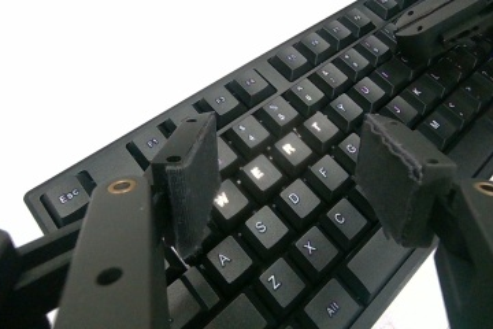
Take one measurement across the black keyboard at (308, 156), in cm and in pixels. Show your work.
True size ≈ 13.0 cm
Endpoints: (253, 61), (391, 298)
Apparent size = sqrt((391 - 253)^2 + (298 - 61)^2) = 274 px
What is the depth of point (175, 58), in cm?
18.0
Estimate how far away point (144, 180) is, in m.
0.077
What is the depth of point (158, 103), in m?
0.163
